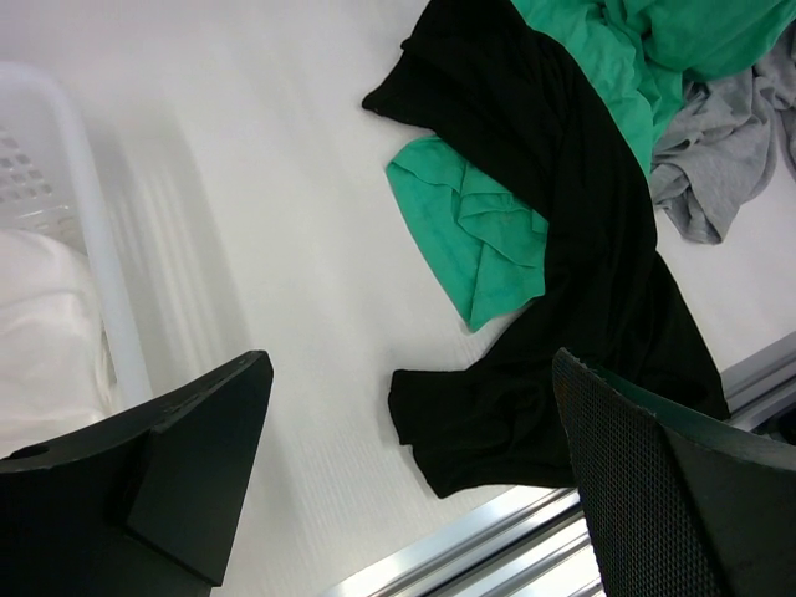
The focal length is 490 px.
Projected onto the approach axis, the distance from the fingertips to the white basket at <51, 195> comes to 199 millimetres.
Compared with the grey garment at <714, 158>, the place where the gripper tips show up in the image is lower.
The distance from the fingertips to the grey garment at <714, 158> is 414 millimetres.
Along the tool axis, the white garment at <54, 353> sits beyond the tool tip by 73 millimetres.
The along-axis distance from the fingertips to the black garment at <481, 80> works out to 310 millimetres.
